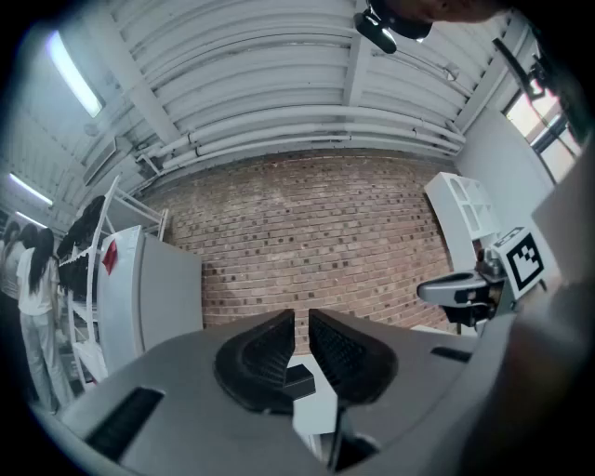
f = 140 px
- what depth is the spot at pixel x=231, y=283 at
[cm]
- 95.4 centimeters.
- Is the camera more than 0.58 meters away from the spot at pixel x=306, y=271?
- Yes.
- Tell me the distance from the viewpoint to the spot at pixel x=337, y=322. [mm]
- 80 millimeters.
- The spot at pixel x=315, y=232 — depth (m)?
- 1.057 meters.
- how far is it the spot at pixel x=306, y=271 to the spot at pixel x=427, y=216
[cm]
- 129.7 centimeters.
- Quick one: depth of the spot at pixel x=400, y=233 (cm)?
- 103.8 centimeters.
